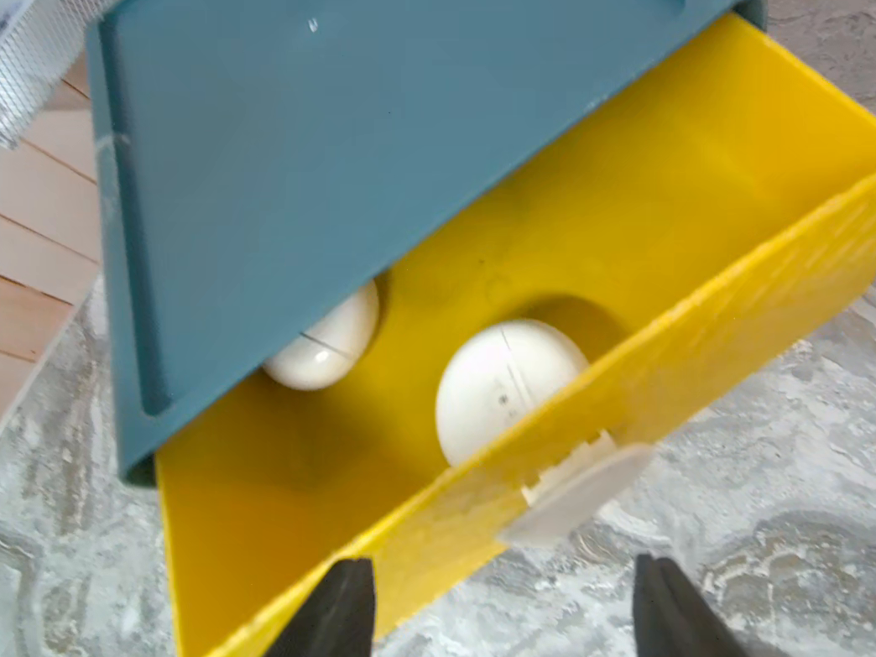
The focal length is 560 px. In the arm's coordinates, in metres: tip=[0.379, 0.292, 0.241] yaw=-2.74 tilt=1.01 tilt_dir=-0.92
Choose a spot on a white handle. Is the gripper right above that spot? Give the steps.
White handle: pixel (576, 497)
Where the gripper would land: (677, 592)
Error right in the image ~ 0.000 m
Error up in the image ~ 0.018 m
Image right, in the arm's axes = (cos(yaw), sin(yaw)) = (cos(-2.74), sin(-2.74)) = (-0.920, -0.391)
Image up, in the arm's axes = (-sin(yaw), cos(yaw)) = (0.391, -0.920)
Move = error right * image right + error up * image up = 0.000 * (-0.920, -0.391) + 0.018 * (0.391, -0.920) = (0.007, -0.017) m
New position = tip + move = (0.379, 0.292) + (0.007, -0.017) = (0.386, 0.275) m
Distance to move = sqrt(0.007**2 + (-0.017)**2) = 0.018 m
Lined up (within 0.02 m)? 0.018 < 0.02, so yes
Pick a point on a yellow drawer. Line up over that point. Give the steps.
Yellow drawer: pixel (779, 291)
Where the gripper would land: (677, 592)
Error right in the image ~ 0.053 m
Error up in the image ~ 0.053 m
Image right, in the arm's axes = (cos(yaw), sin(yaw)) = (cos(-2.74), sin(-2.74)) = (-0.920, -0.391)
Image up, in the arm's axes = (-sin(yaw), cos(yaw)) = (0.391, -0.920)
Move = error right * image right + error up * image up = 0.053 * (-0.920, -0.391) + 0.053 * (0.391, -0.920) = (-0.028, -0.069) m
New position = tip + move = (0.379, 0.292) + (-0.028, -0.069) = (0.351, 0.223) m
Distance to move = sqrt((-0.028)**2 + (-0.069)**2) = 0.074 m
Lined up before the move (within 0.02 m)? 0.074 >= 0.02, so no
